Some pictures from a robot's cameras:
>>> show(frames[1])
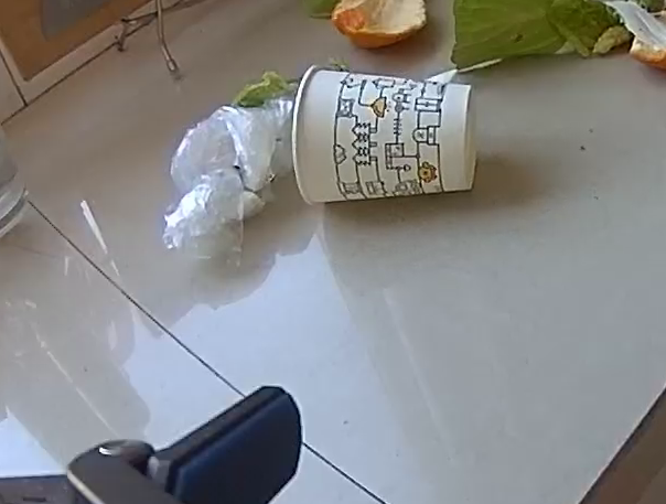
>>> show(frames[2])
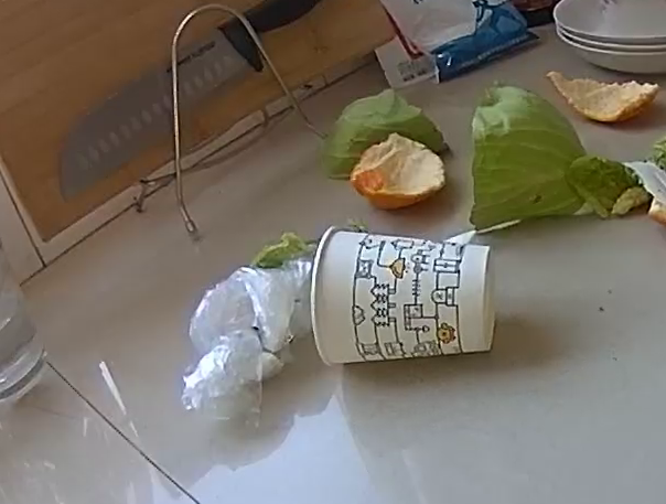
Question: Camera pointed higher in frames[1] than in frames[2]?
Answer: no

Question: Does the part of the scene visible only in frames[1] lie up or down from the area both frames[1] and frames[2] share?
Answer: down

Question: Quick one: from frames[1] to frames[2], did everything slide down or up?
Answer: down

